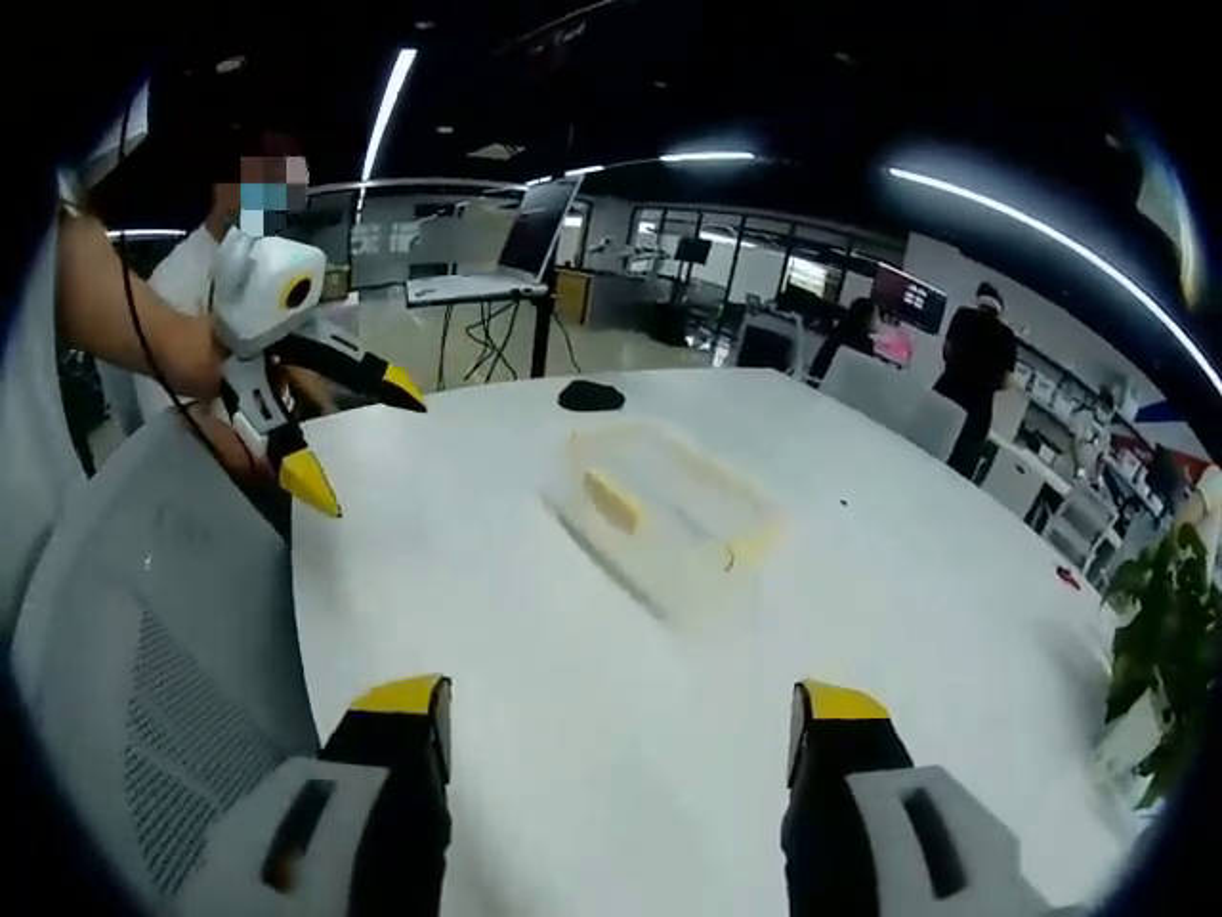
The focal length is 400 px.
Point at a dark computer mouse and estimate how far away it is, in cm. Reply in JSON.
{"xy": [583, 396], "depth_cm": 58.5}
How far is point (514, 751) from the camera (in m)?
0.18
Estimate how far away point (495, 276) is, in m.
0.81
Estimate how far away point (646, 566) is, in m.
0.33
